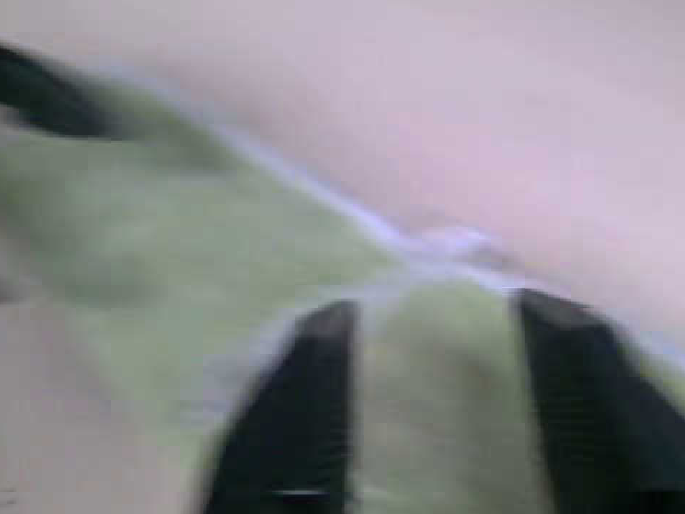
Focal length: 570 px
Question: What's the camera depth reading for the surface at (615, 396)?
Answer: About 0.065 metres.

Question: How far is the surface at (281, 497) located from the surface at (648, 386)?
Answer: About 0.046 metres.

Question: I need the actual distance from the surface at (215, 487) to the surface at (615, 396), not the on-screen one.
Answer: About 0.048 metres.

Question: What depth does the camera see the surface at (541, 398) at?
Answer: About 0.080 metres.

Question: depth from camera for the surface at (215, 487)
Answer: About 0.064 metres.

